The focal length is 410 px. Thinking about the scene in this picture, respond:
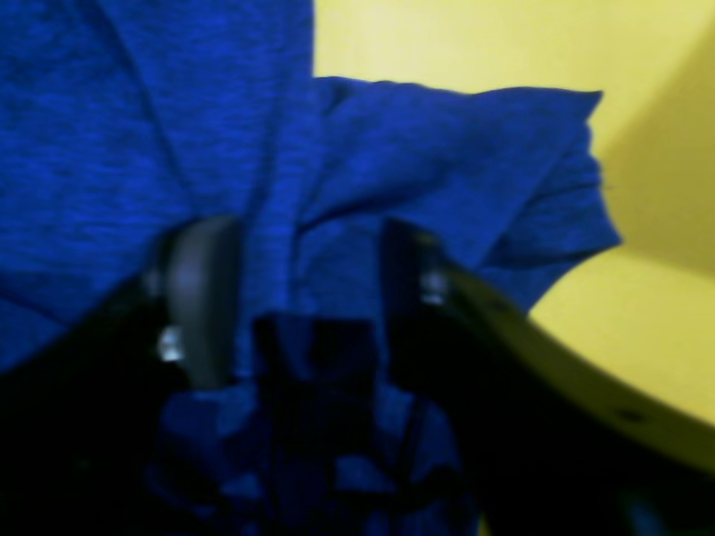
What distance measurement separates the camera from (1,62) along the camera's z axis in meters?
0.09

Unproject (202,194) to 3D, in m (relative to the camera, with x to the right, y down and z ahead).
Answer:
(-0.037, -0.017, 0.095)

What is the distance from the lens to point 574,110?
0.12m

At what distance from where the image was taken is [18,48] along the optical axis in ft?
0.28

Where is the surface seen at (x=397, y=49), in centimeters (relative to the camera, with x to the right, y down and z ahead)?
(1.2, -6.6, 12.4)

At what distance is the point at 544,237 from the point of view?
11.7 centimetres

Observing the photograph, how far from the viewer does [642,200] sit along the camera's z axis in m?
0.14

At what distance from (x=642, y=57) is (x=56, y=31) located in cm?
16.9

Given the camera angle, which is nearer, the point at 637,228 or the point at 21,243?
the point at 21,243

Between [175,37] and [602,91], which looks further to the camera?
[602,91]

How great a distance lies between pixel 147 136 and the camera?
0.09m

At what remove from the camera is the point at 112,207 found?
91mm

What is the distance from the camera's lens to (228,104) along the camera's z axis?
95 mm

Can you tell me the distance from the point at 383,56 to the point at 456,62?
0.02m

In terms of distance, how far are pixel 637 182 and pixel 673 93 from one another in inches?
1.24

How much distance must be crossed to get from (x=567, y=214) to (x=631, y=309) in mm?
53

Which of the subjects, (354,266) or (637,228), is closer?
(354,266)

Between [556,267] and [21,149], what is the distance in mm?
138

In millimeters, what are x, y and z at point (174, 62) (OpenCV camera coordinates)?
(-43, -48, 92)

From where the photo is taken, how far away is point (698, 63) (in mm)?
142

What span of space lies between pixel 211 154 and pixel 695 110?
0.513ft
